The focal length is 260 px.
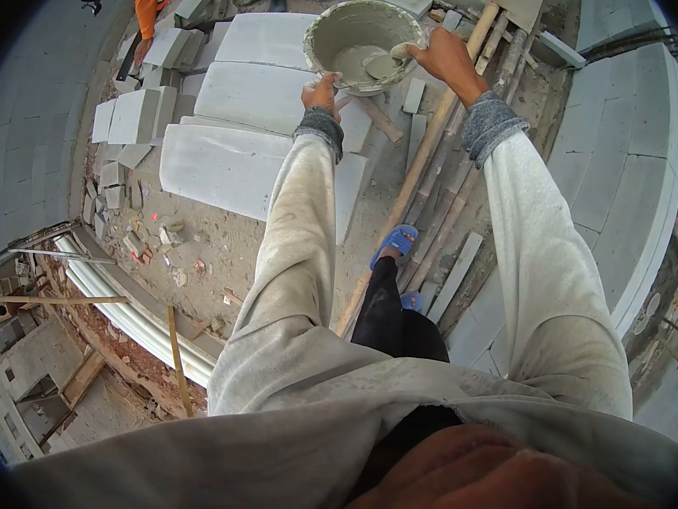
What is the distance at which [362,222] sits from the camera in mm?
1480

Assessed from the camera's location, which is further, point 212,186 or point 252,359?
point 212,186

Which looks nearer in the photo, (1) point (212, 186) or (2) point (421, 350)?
(1) point (212, 186)

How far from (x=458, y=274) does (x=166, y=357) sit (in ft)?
7.68

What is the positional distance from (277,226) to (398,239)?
92.9 cm

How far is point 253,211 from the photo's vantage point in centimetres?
59.5

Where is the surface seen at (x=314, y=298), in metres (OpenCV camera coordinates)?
(-0.030, 0.054, 0.320)

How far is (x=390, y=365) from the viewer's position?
0.936ft

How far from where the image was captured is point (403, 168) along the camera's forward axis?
1361mm

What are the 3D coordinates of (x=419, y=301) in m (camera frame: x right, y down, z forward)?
(0.431, 0.249, 1.332)

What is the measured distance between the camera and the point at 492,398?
5.39 inches

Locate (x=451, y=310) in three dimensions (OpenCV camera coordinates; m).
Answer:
(0.638, 0.320, 1.364)

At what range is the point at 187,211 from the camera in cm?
176.8

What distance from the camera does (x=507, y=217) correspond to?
255mm

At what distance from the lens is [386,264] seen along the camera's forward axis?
3.556 ft

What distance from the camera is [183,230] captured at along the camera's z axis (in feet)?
5.68

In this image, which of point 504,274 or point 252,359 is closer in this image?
point 252,359

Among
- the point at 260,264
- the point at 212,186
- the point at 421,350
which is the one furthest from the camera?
the point at 421,350

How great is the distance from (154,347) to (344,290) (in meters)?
1.85

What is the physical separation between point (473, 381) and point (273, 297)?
251 millimetres

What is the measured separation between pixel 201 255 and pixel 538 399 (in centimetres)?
210.9

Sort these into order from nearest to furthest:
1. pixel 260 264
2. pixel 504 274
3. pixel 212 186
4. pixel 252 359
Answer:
pixel 252 359, pixel 504 274, pixel 260 264, pixel 212 186

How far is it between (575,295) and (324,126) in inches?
16.18
